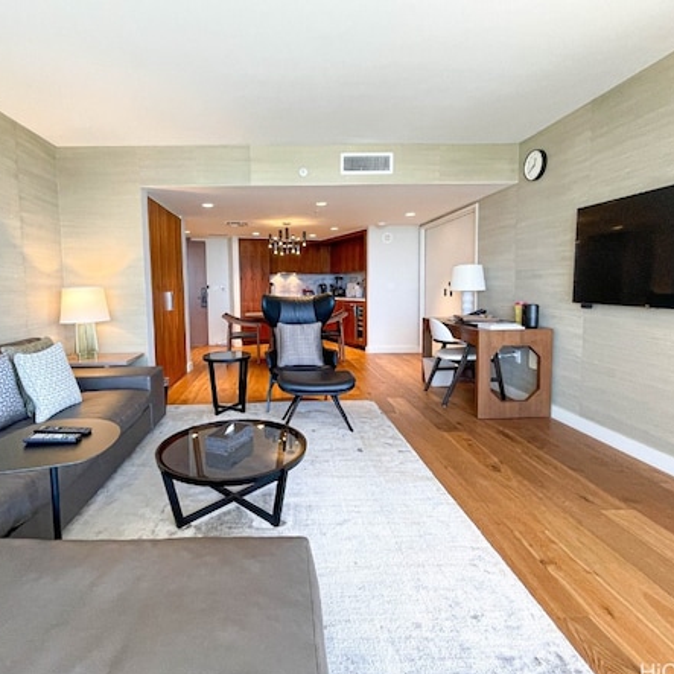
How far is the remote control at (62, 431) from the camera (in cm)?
173.1
